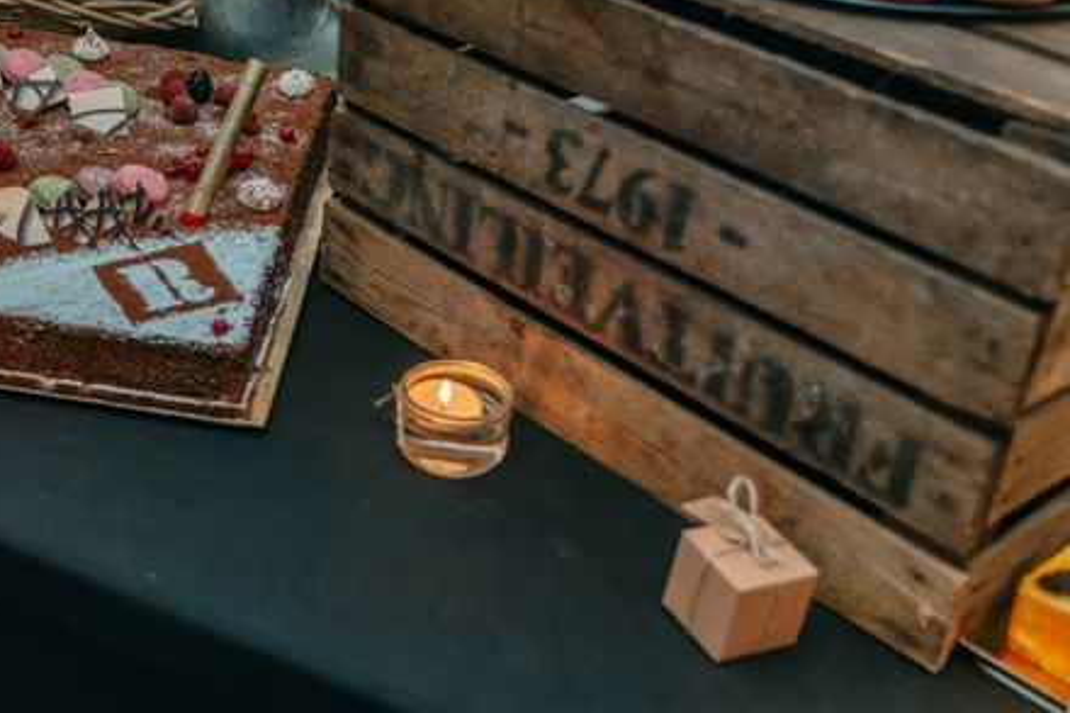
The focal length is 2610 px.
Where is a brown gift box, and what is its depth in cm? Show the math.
Pixel: (738, 580)
Edge pixels: (716, 500), (757, 653)
Span in the image = sqrt((757 - 716)^2 + (653 - 500)^2) = 158 px
True span: about 8.3 cm
Depth = focal length * true span / span in the image = 2610 * 8.3 / 158 = 137.1 cm
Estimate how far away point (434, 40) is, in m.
1.539
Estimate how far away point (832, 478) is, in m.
1.389
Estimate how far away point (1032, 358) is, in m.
1.290
